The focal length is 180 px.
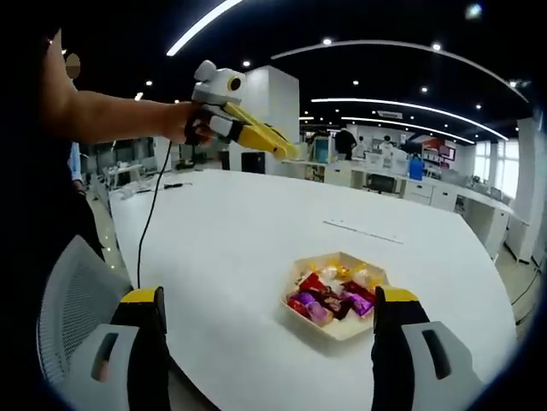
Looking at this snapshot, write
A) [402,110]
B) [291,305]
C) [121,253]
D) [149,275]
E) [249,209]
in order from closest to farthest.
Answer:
[291,305], [149,275], [121,253], [249,209], [402,110]

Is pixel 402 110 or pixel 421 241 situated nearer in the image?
pixel 421 241

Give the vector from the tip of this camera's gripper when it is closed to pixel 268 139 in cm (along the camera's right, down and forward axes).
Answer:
(-1.5, -14.4, 8.9)

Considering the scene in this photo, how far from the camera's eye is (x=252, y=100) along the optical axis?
276.8cm

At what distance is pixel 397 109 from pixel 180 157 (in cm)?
748.0

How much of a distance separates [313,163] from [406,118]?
4980 mm

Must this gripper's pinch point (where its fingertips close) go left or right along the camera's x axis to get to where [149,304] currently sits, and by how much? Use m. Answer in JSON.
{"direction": "left", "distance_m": 0.074}

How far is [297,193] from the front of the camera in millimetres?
986

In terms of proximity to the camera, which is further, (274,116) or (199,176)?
(274,116)

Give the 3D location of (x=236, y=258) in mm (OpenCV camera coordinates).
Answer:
(-85, 118, 420)

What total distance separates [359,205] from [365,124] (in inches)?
238.11

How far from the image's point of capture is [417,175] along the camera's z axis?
1.756 meters

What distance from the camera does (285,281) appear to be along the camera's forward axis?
34.5 cm

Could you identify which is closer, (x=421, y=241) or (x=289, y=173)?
(x=421, y=241)

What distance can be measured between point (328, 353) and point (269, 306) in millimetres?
131

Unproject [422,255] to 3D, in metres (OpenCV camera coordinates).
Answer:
(0.438, 0.134, 0.373)

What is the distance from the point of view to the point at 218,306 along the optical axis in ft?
0.907

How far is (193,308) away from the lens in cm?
26.3

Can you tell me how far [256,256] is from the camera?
0.429m

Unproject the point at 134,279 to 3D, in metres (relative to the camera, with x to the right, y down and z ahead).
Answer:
(-0.312, 0.160, 0.302)

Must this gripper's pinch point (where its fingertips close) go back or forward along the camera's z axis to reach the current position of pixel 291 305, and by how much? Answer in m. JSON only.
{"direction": "forward", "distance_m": 0.128}

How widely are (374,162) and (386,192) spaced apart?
1.033 meters

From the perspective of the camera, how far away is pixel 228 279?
34.5cm

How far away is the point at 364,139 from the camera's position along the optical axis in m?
5.340

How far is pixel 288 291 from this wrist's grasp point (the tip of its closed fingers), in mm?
184

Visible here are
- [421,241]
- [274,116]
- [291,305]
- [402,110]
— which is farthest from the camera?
[402,110]

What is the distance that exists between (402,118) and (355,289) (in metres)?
6.677
